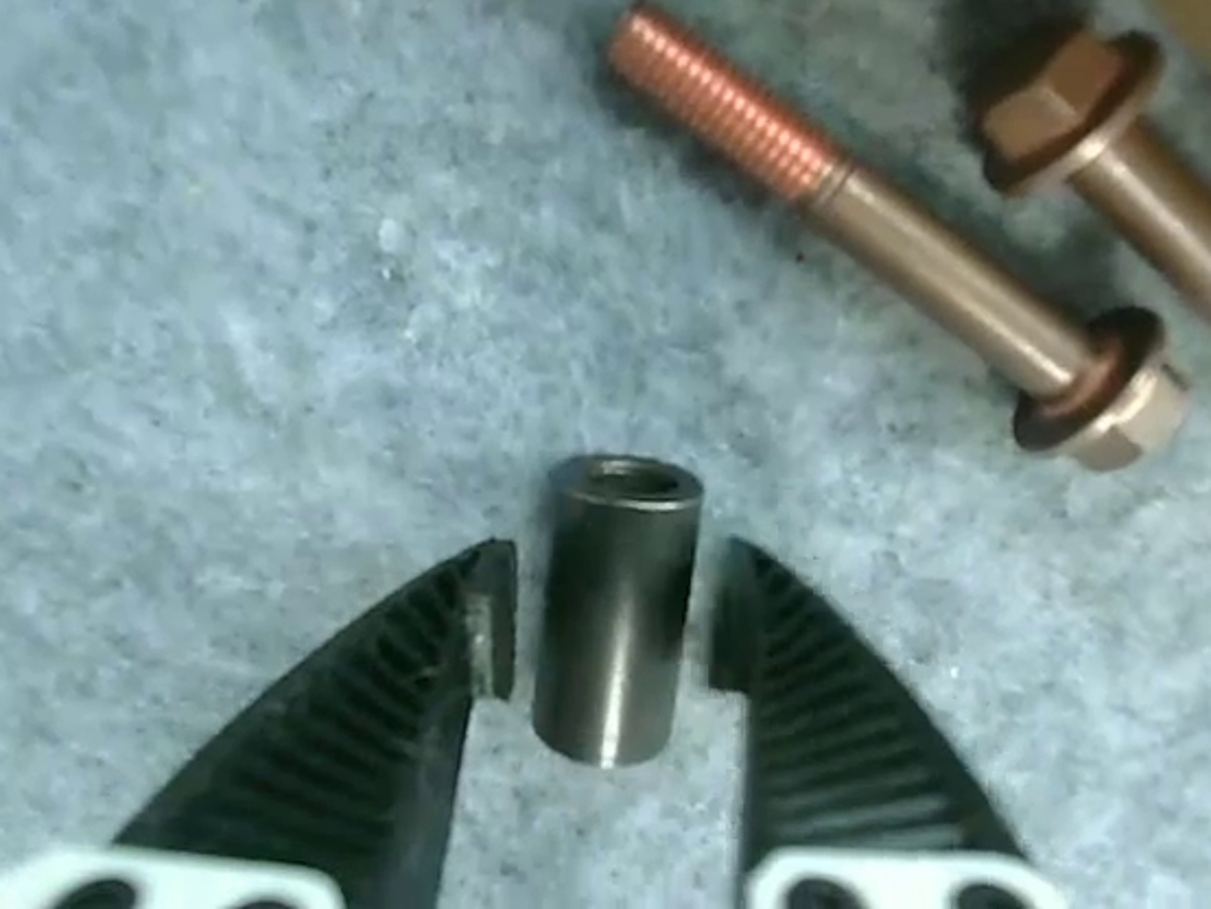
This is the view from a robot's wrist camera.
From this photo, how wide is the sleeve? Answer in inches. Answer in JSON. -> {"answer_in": 0.7}
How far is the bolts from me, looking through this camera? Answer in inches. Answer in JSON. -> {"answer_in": 4.3}
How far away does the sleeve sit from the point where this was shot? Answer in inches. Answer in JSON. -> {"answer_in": 4.4}
